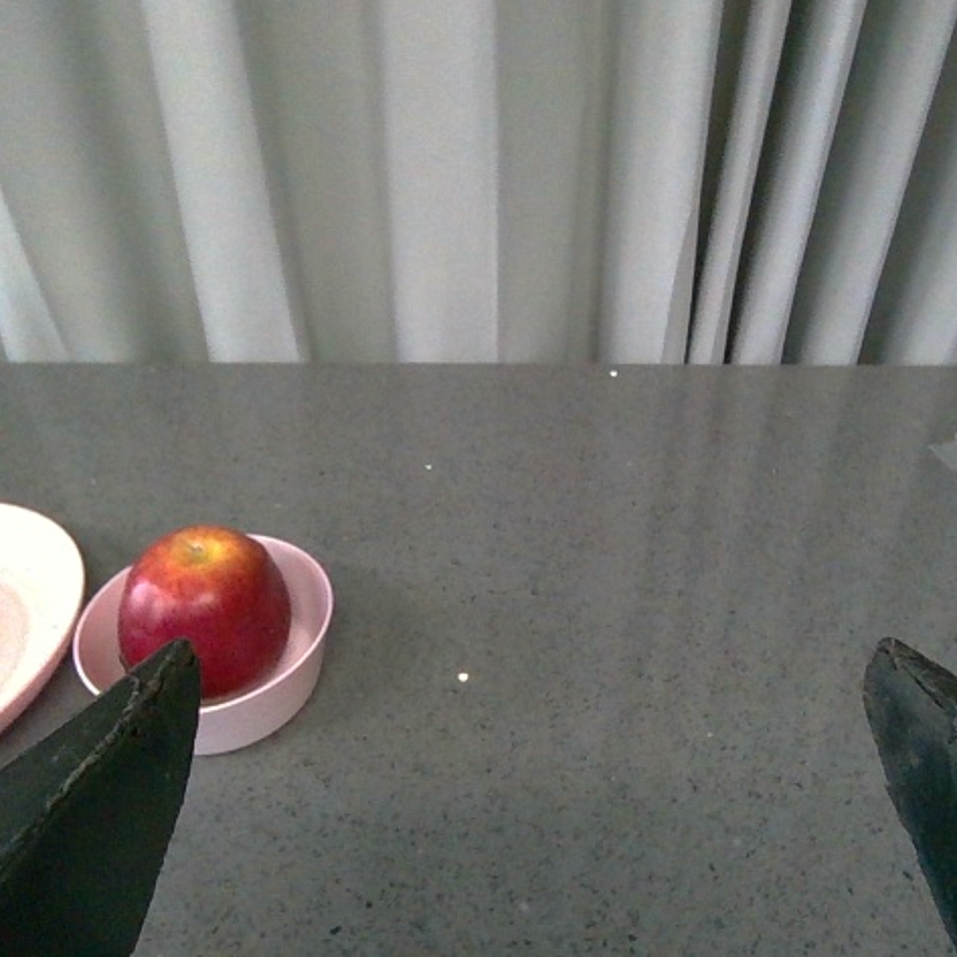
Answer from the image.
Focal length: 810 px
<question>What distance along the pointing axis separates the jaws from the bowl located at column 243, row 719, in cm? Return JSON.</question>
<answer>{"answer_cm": 18.2}</answer>
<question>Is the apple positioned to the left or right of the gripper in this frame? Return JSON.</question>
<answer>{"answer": "left"}</answer>
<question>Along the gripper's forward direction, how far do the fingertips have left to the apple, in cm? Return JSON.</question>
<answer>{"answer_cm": 20.9}</answer>
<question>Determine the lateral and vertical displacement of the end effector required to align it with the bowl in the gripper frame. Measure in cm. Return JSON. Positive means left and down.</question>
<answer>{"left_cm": 10.8, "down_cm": 20.3}</answer>
